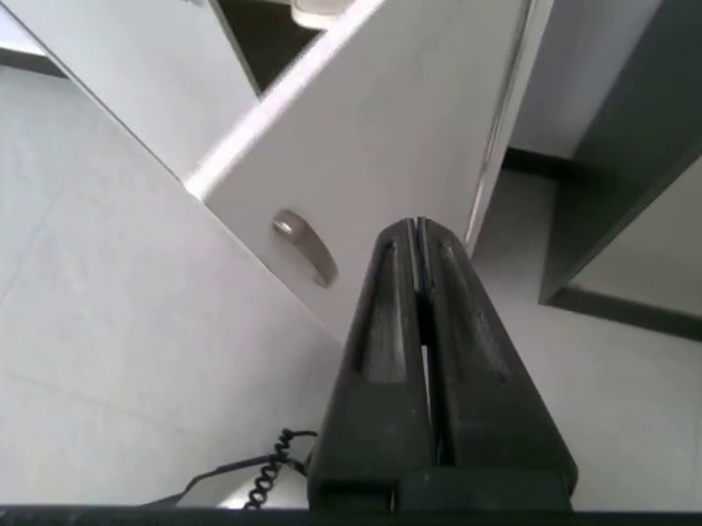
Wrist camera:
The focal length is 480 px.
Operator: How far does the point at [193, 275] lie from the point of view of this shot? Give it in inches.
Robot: 44.7 in.
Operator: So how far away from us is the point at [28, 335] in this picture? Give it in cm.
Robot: 118.3 cm.
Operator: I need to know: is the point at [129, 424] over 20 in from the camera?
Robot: Yes.
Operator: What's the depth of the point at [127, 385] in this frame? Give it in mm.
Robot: 1115 mm.
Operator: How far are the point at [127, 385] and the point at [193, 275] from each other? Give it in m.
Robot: 0.286 m.
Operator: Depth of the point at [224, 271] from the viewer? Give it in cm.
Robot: 112.1 cm.
